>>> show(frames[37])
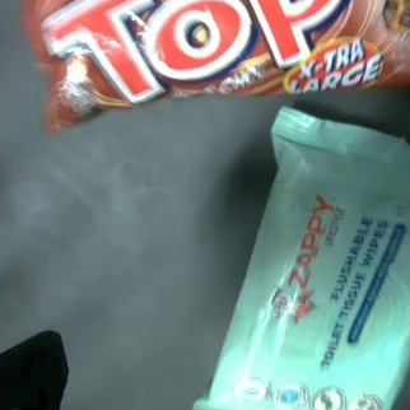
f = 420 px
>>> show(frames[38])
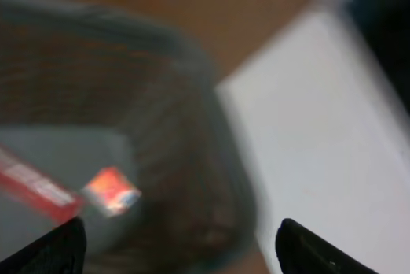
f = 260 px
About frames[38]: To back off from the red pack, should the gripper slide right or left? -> right
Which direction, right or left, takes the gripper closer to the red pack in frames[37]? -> left
